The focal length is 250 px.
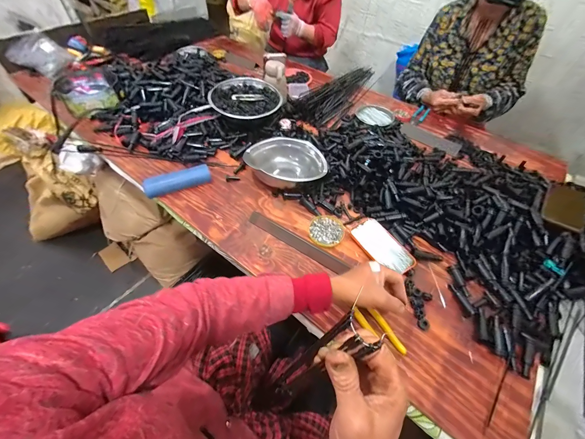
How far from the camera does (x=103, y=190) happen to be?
3.383 feet

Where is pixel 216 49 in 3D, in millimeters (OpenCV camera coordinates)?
(-373, -831, 1233)

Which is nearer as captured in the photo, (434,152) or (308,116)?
(434,152)

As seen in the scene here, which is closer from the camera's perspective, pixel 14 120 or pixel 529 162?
pixel 529 162

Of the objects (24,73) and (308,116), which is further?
(24,73)

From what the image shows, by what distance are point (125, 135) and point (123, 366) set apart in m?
0.776

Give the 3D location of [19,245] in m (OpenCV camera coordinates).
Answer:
(-1.370, 0.129, 1.266)

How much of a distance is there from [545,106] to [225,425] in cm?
202.6

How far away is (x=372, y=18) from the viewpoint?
1626mm

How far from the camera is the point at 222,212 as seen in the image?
62.8cm

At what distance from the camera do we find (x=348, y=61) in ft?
6.109

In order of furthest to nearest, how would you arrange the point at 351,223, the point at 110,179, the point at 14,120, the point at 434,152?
1. the point at 14,120
2. the point at 110,179
3. the point at 434,152
4. the point at 351,223

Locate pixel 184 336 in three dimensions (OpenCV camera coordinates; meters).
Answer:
(-0.132, 0.144, 0.309)

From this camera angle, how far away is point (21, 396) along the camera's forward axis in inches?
5.83

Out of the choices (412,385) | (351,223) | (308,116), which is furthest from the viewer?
(308,116)

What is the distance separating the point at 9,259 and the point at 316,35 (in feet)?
6.253

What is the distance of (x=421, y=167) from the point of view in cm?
74.7

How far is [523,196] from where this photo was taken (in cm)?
68.8

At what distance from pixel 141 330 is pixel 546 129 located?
2068mm

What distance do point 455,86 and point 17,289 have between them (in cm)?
225.4

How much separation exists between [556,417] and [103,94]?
135.8 cm

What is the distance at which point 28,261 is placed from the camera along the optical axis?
50.71 inches

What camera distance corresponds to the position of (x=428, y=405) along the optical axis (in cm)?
40.9
